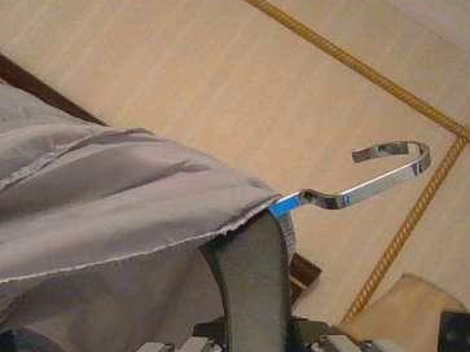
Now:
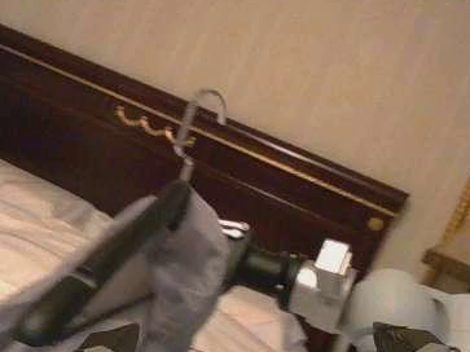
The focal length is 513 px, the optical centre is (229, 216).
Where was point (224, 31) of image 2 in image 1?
[171, 76]
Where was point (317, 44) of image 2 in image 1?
[259, 111]
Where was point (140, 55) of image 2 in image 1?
[81, 78]
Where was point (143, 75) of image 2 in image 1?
[79, 99]
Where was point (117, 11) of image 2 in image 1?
[66, 29]
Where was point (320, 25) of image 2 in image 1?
[264, 93]
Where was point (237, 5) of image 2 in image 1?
[189, 55]
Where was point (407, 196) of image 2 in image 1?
[319, 271]
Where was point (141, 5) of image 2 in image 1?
[93, 31]
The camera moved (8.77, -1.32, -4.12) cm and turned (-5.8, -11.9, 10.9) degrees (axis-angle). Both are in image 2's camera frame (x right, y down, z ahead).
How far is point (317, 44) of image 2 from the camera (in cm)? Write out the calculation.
In image 1: (259, 111)
Lens distortion: small
Without the rotation = (259, 111) rotated by (5.8, 11.9, -10.9) degrees = (343, 37)
Shift in x = 343 - 317 = 26 px
Pixels from centre = 343 - 229 = 114 px
Depth = (focal length * move right - pixels from centre * move ahead) / shift = (513 * 8.77 - 114 * (-4.12)) / 26 = (4499.01 - (-469.68)) / 26 = 4968.69 / 26 = 191.1 cm
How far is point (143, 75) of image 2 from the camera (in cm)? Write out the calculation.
In image 1: (79, 99)
Lens distortion: small
Without the rotation = (79, 99) rotated by (5.8, 11.9, -10.9) degrees = (163, 70)
Shift in x = 163 - 143 = 20 px
Pixels from centre = 163 - 229 = -66 px
Depth = (focal length * move right - pixels from centre * move ahead) / shift = (513 * 8.77 - (-66) * (-4.12)) / 20 = (4499.01 - 271.92) / 20 = 4227.09 / 20 = 211.4 cm
